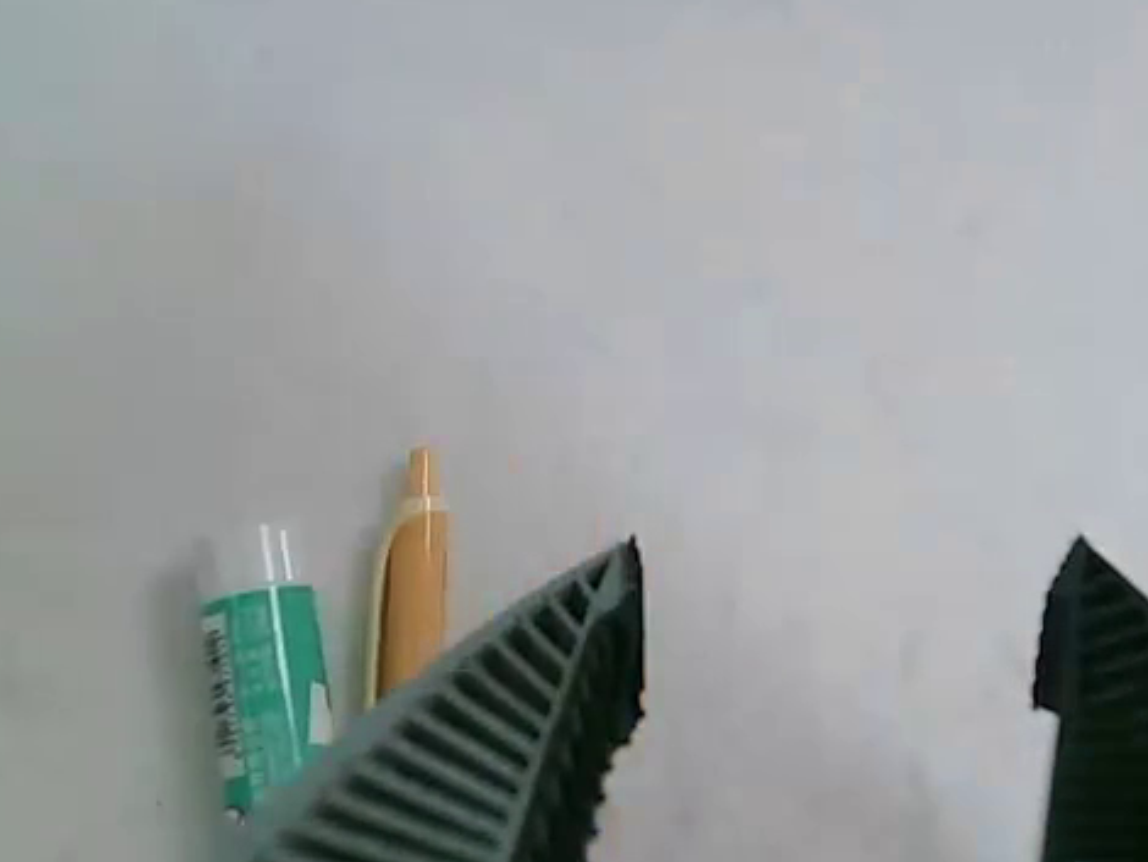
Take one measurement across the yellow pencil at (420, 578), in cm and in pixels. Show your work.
True size ≈ 1.5 cm
Edge pixels: (374, 575), (447, 581)
Size in the image = √((447 - 374)² + (581 - 575)²) = 73 px
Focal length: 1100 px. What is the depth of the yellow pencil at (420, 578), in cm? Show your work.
Distance = focal length × true size / size in the image = 1100 × 1.5 / 73 = 22.6 cm
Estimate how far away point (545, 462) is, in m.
0.25
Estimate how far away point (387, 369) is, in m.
0.24
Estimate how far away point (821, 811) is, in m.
0.23
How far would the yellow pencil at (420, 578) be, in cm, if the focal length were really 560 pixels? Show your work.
Distance = focal length × true size / size in the image = 560 × 1.5 / 73 = 11.5 cm
